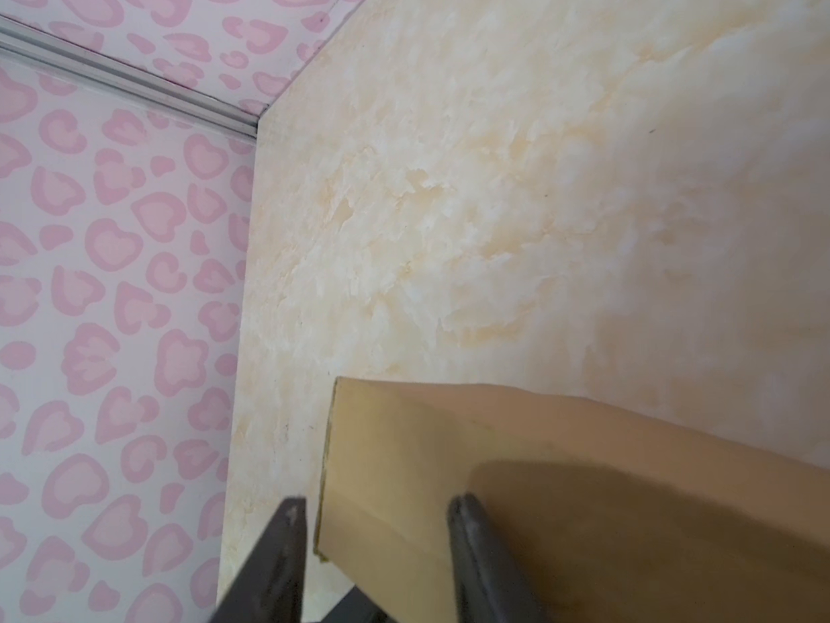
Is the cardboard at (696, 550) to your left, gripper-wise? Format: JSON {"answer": false}
